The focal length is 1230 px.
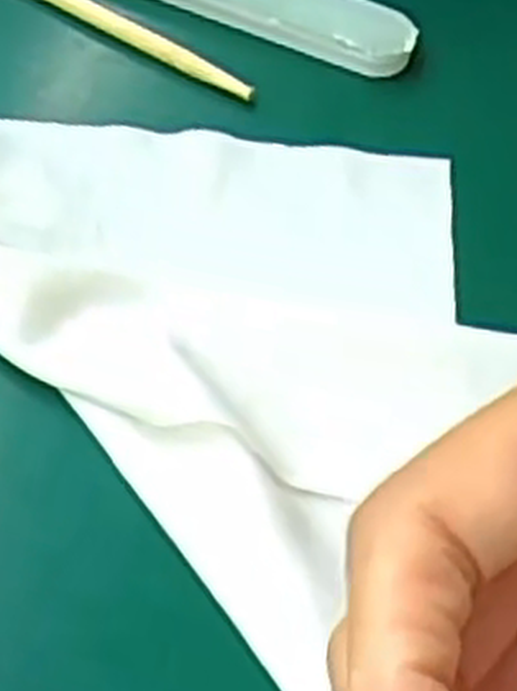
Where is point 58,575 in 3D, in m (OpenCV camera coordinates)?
(-0.038, 0.044, 0.231)

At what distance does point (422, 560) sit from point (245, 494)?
0.268 ft

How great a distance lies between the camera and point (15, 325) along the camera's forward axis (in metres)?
0.253

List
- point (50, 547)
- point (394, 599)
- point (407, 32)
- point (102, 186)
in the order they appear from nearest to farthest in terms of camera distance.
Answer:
point (394, 599)
point (50, 547)
point (102, 186)
point (407, 32)

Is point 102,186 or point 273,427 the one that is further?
point 102,186

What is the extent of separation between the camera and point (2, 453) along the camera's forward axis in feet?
0.803

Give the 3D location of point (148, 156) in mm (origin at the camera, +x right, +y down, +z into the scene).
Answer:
(-26, -45, 292)

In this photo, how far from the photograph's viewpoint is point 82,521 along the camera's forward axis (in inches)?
9.36

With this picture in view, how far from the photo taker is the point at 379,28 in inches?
12.42

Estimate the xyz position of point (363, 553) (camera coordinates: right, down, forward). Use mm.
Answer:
(14, 27, 163)

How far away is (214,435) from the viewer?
0.240 m

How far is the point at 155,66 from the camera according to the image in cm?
31.1

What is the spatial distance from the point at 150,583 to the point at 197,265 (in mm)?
78

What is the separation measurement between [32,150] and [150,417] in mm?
81

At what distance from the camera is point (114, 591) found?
23.0cm

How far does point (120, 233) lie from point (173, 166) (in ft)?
0.083

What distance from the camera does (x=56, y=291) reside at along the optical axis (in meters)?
0.257

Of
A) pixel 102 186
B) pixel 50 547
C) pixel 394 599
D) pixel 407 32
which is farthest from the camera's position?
pixel 407 32

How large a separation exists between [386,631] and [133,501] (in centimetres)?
9.4

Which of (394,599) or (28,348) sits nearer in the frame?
(394,599)

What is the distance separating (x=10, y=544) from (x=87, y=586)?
1.8cm

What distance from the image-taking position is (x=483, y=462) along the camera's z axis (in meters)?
0.167
